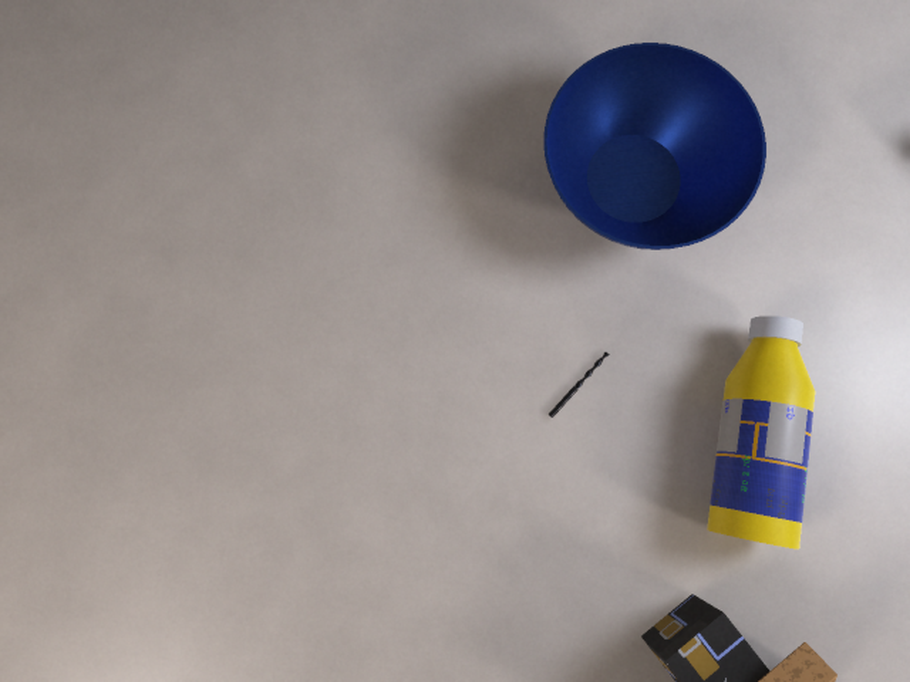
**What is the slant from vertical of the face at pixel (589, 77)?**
23°

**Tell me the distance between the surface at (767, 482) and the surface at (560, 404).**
12.7 cm

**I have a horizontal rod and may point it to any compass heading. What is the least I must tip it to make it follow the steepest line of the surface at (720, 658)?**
0°

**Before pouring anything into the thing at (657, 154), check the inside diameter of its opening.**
13.1 cm

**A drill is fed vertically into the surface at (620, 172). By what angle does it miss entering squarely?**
0°

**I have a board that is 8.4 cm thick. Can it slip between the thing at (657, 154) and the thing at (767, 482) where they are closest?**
Nope

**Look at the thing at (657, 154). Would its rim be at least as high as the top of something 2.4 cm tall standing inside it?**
Yep

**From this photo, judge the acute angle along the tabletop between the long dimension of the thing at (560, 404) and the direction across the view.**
47°

